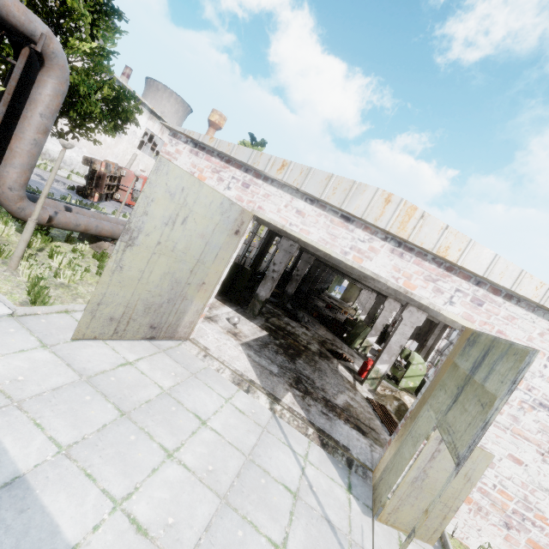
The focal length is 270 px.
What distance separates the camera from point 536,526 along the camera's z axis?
17.7ft

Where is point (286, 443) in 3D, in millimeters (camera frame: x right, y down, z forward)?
(245, 3564, 5805)

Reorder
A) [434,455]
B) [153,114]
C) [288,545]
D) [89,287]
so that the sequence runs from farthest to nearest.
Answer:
[153,114], [89,287], [434,455], [288,545]

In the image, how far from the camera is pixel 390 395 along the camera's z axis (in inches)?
448

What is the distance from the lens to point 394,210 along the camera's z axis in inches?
238

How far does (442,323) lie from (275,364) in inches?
474

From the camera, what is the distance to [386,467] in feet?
18.4

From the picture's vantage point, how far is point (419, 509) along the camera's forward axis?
4.85 metres

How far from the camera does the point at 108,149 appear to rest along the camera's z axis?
2848 centimetres

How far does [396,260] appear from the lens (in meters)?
6.23

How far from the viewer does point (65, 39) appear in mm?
7324

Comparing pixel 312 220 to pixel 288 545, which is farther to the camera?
pixel 312 220

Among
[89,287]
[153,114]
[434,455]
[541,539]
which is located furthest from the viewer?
[153,114]

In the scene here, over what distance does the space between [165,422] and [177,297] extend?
2.78m

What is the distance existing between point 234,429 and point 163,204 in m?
4.60

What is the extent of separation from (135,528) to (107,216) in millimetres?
10815

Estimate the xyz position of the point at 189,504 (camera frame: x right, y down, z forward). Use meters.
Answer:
(-1.13, 3.06, 3.64)

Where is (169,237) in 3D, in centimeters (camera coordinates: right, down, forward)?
(-218, -78, 570)

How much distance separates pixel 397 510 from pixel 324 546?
1.63m

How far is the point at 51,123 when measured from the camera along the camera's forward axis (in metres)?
6.93

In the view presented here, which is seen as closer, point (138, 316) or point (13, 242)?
point (138, 316)

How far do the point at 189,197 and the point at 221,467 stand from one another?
193 inches
